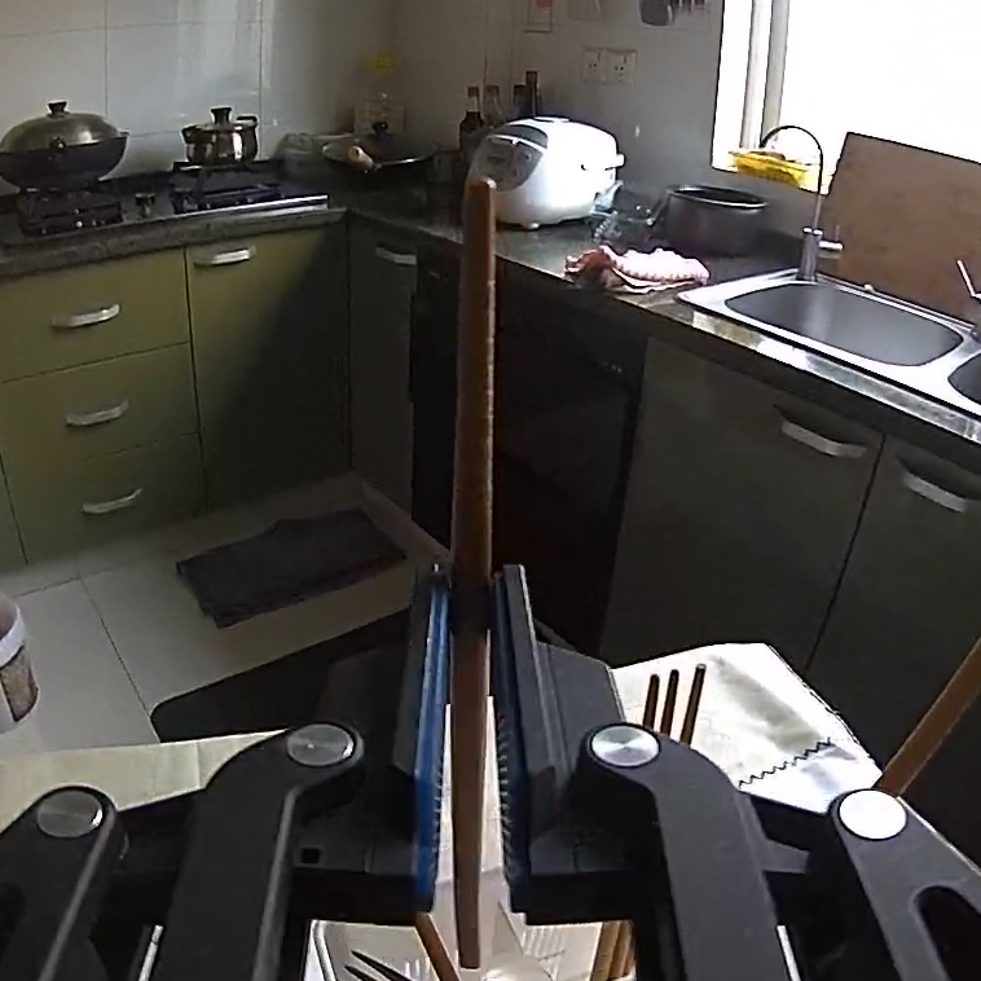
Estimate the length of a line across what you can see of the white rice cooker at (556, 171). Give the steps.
True span ≈ 31.1 cm
Edge pixels: (470, 171), (617, 171)
Apparent span = 617 − 470 = 147 px
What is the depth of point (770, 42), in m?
1.547
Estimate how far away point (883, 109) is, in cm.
138.7
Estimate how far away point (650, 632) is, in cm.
130.5
